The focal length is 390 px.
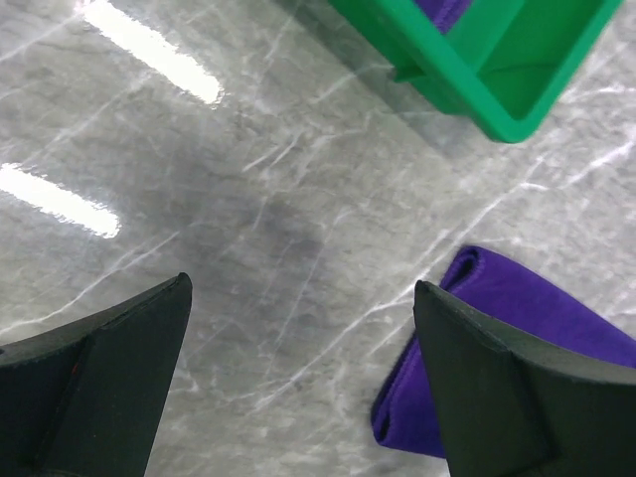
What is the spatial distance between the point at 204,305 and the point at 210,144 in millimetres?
94

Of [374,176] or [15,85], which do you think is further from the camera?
[374,176]

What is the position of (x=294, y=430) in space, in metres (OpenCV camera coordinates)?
(-0.016, 0.138, 0.282)

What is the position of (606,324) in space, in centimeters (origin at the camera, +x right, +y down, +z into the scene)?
(26.5, 7.6, 35.1)

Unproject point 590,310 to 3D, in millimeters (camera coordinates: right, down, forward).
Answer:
(245, 62, 343)

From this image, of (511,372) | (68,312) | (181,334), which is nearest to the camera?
(511,372)

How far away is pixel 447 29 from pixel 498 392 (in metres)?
0.207

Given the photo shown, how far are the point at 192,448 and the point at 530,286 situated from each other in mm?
274

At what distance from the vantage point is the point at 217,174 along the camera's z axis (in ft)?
0.698

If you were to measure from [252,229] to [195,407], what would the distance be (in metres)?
0.123

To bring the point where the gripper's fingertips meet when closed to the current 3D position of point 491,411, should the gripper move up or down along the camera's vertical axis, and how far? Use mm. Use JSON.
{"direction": "down", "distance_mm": 19}

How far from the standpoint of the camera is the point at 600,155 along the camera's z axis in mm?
312

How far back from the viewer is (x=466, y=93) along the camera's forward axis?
18.2 centimetres

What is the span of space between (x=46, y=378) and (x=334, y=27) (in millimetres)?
209

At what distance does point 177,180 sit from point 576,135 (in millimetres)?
294

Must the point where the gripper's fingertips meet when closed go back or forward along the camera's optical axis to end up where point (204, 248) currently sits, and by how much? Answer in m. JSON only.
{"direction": "forward", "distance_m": 0.072}

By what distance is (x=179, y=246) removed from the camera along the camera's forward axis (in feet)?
0.711

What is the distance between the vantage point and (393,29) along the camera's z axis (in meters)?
0.170

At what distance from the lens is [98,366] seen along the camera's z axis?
0.088 meters

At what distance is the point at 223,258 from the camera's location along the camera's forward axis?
8.96 inches

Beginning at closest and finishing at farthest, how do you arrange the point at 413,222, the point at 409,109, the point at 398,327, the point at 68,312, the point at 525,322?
the point at 68,312 < the point at 409,109 < the point at 413,222 < the point at 398,327 < the point at 525,322

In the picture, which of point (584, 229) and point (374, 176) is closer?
point (374, 176)

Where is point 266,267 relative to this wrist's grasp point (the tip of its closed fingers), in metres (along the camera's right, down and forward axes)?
(-0.024, -0.001, 0.089)

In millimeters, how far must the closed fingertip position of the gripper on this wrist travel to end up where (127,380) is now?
68

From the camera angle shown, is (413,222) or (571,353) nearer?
(571,353)

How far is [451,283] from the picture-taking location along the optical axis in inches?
11.39

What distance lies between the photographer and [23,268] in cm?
19.3
